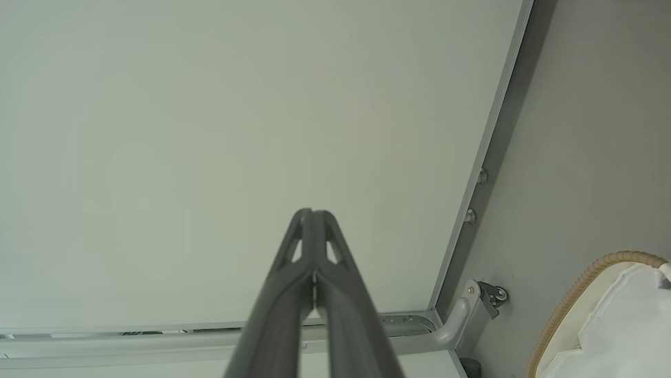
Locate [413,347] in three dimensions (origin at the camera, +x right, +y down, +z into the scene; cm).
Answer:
(18.5, 37.7, 81.3)

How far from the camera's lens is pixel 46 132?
53.3cm

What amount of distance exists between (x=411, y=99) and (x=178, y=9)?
427 mm

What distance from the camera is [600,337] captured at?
43.4cm

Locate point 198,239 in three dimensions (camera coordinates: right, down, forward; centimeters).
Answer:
(-29.8, 11.1, 70.9)

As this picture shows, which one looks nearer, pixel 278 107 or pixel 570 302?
pixel 570 302

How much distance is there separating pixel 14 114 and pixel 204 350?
604mm

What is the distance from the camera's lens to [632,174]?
49.5 cm

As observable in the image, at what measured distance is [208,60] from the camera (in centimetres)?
54.6

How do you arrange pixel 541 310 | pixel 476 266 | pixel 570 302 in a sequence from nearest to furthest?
pixel 570 302 → pixel 541 310 → pixel 476 266

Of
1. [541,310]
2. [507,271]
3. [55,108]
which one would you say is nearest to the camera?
[55,108]

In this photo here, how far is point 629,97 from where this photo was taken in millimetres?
497

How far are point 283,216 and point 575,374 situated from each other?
53.3 cm

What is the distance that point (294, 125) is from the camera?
0.632 metres

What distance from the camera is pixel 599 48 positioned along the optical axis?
0.541 meters

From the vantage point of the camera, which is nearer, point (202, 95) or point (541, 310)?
point (202, 95)

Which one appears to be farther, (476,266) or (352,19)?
(476,266)

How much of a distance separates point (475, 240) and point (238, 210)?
58.7cm

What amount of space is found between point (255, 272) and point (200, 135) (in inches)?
13.84

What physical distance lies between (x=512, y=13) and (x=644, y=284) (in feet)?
1.491

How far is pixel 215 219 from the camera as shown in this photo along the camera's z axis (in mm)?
696

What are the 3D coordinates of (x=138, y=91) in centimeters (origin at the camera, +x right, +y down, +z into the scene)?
(-33.5, -16.7, 54.0)

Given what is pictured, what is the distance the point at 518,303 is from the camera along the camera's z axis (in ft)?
2.376
